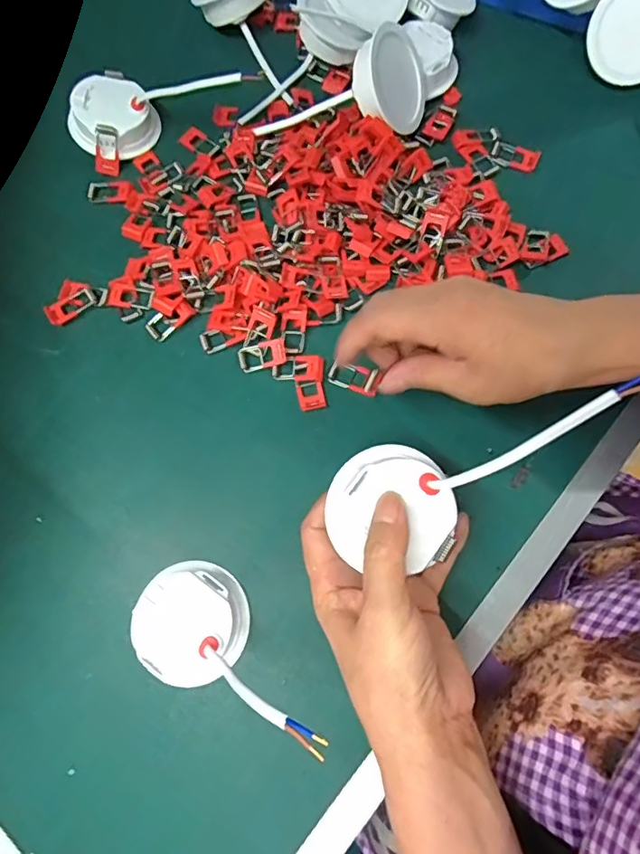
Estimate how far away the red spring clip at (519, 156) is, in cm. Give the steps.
Edges: (491, 151), (538, 165)
Physical size ≈ 3.9 cm
Apparent size = √((538 - 491)² + (165 - 151)²) = 49 px
Focal length ≈ 510 px
Distance from the camera = focal length × physical size / apparent size = 510 × 3.9 / 49 = 40.6 cm
